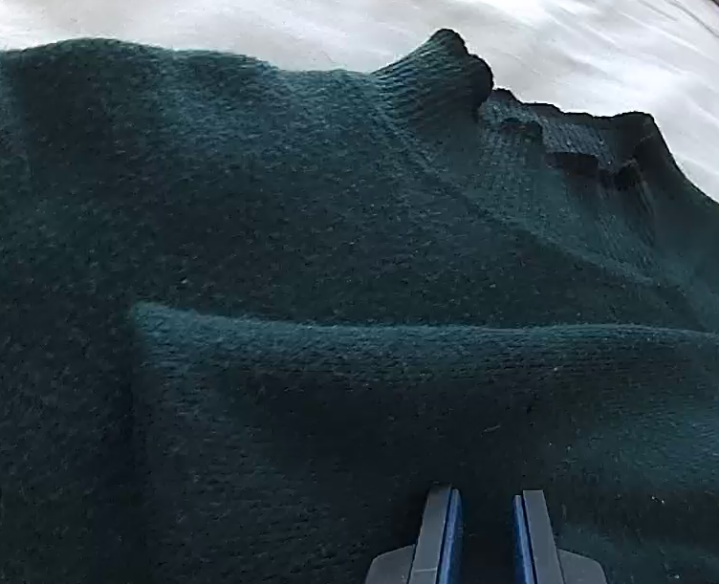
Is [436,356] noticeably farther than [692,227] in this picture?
No

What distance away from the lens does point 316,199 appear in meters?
0.156

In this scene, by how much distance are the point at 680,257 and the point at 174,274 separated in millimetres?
195

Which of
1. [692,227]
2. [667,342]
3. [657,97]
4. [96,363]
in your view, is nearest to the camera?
[96,363]

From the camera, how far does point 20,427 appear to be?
103 mm

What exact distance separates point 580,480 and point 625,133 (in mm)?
172

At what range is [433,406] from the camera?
12.4 centimetres

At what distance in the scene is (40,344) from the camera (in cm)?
11.3

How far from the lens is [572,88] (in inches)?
11.36

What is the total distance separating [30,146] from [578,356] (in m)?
0.153

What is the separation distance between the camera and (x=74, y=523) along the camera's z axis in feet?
0.325

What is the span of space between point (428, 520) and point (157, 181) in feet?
0.331

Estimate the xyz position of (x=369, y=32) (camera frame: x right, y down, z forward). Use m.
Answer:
(0.000, -0.113, 0.242)

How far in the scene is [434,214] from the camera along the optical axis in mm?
171

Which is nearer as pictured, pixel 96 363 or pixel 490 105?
pixel 96 363

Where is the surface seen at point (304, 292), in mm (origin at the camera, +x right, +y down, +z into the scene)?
(-13, 0, 144)

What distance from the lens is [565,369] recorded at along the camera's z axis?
0.462ft

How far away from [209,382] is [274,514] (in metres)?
0.028

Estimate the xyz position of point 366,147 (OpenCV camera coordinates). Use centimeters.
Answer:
(0.1, -4.3, 17.2)

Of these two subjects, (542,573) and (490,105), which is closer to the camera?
(542,573)

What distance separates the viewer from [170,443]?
0.350 ft

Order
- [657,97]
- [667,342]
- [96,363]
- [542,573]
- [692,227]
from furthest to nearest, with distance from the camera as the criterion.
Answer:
[657,97] > [692,227] > [667,342] > [96,363] > [542,573]

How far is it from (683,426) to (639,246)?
0.088 metres
